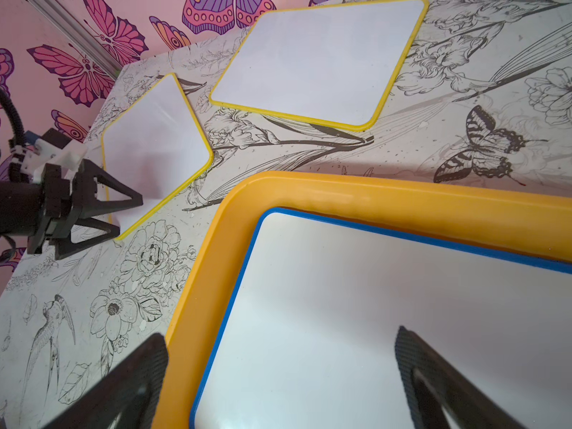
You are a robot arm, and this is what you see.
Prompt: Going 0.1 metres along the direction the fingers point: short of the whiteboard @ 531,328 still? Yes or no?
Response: no

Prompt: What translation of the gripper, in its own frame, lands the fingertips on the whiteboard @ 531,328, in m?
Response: 0.179 metres to the right; 0.061 metres down; 0.059 metres forward

